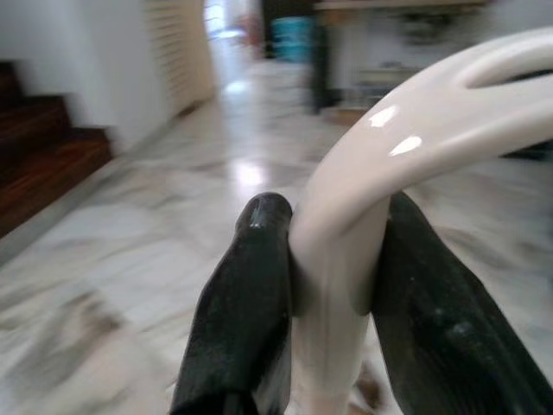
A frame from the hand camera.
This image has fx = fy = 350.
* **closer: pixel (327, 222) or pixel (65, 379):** Pixel (327, 222)
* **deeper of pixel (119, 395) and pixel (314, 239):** Pixel (119, 395)
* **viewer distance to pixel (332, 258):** 6.7 cm
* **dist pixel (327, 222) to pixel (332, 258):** 0.8 cm
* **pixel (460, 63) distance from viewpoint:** 6.6 cm
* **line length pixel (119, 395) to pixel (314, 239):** 98.9 cm
